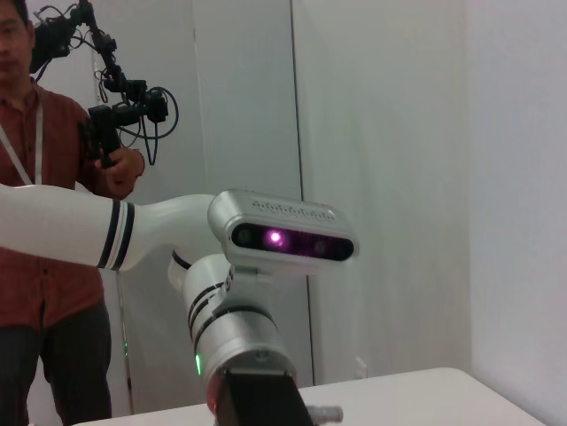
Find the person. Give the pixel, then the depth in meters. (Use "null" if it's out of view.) <46, 288>, 1.3 m
